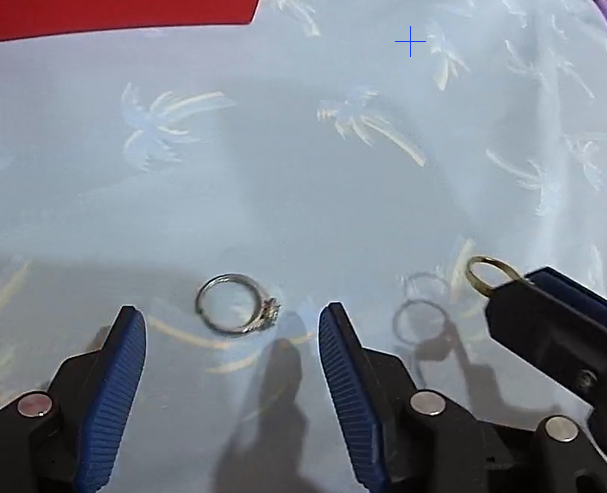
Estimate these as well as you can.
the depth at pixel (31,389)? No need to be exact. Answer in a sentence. That's 109mm.
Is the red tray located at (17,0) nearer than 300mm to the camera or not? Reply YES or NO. YES
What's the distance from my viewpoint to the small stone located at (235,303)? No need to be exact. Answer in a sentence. It's about 144mm away.
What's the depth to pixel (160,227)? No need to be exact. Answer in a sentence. I'd estimate 148mm.
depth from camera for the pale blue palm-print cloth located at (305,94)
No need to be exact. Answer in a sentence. I'd say 203mm.
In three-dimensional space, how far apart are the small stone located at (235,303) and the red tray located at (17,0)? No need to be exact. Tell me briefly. Around 154mm, point to point.
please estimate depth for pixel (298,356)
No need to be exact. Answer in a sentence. I'd say 142mm.
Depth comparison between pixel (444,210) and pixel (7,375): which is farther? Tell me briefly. Pixel (444,210).
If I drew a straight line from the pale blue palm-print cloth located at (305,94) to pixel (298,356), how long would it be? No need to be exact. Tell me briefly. Around 119mm, point to point.
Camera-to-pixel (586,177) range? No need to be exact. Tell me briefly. Estimated at 256mm.
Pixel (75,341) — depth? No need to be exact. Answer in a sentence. It's about 120mm away.
